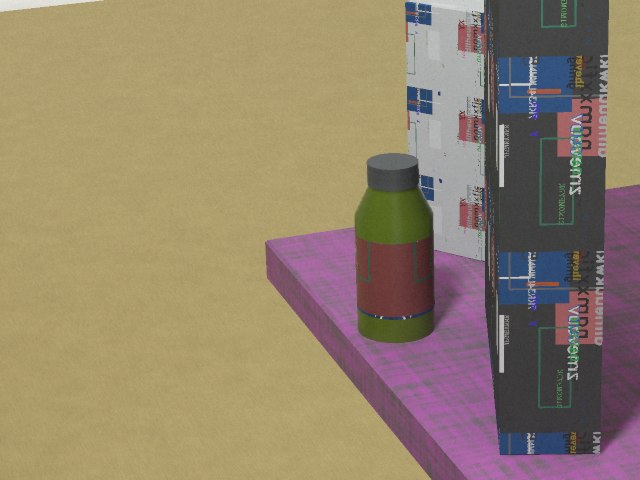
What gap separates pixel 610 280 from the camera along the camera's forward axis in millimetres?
1202

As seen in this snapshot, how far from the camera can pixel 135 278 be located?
3430mm

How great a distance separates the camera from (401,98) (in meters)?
4.39

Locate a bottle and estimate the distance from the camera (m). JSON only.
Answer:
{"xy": [394, 253], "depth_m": 1.104}

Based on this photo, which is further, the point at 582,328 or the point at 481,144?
the point at 481,144

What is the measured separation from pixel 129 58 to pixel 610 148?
1.36 metres

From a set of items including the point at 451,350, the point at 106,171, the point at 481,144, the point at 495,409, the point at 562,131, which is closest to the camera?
the point at 562,131

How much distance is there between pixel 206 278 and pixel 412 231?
91.82 inches

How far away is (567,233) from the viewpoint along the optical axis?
94.3 cm

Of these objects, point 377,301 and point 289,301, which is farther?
point 289,301

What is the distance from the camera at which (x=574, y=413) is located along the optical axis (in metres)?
0.98

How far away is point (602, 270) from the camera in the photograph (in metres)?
0.95

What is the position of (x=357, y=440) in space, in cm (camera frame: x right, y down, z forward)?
(5.5, 29.4, 281.2)

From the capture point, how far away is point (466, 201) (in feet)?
4.04

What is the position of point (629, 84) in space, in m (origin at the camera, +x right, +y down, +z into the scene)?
(0.716, -0.360, 4.434)

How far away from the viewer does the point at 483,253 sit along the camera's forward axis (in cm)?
123.5

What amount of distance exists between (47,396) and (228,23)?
225.0 centimetres

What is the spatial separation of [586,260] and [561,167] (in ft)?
0.17
